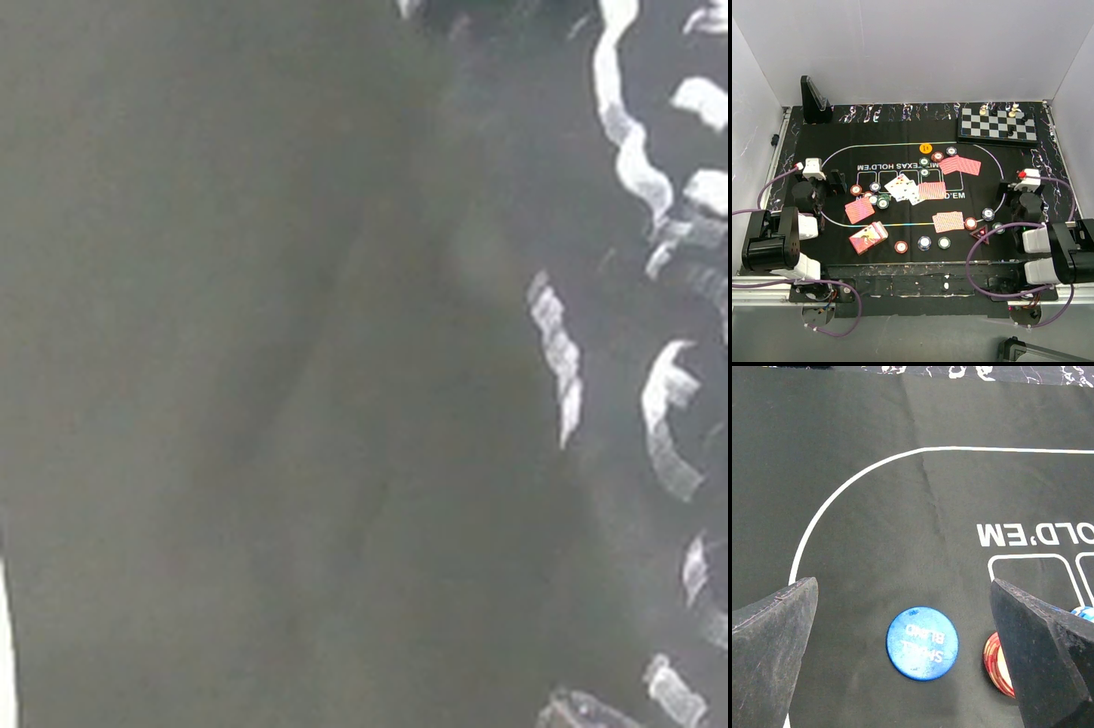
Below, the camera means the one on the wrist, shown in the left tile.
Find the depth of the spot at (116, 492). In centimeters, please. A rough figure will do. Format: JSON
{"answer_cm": 22}
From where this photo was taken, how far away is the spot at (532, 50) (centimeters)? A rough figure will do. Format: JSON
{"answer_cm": 29}
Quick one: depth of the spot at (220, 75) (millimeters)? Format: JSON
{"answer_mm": 277}
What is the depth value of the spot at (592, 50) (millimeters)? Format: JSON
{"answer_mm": 297}
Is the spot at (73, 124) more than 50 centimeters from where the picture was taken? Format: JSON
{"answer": false}
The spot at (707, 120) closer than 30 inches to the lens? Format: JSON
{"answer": true}
